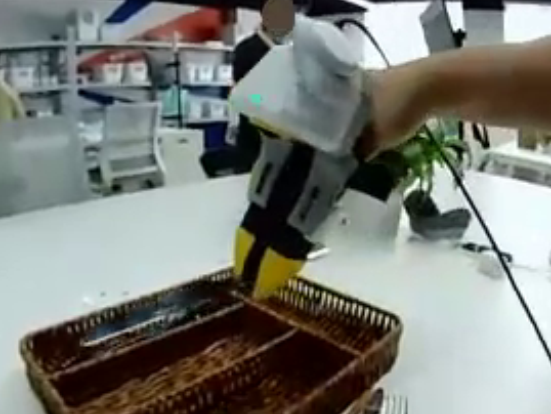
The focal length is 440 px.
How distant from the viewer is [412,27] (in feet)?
16.435

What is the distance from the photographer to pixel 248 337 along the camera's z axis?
0.492 m

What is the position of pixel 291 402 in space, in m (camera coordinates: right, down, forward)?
(0.021, 0.184, 0.382)

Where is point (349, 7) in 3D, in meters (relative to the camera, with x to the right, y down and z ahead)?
(1.123, -2.739, 5.518)

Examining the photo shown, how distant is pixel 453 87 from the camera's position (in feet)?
0.979

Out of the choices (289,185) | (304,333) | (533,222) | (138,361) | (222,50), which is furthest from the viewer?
(222,50)

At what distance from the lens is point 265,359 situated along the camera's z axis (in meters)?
0.411

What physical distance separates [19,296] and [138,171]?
230.5 centimetres

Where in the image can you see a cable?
[539,335]

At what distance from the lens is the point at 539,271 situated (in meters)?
0.747

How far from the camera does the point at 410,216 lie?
3.061 feet

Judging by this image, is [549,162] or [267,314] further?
[549,162]

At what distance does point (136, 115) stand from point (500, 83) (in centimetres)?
270.2

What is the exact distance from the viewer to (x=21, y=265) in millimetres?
669

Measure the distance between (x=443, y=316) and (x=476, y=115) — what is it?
14.14 inches

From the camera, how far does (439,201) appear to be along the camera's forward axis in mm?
1226

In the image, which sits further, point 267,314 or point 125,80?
point 125,80

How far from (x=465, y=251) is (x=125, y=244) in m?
0.691
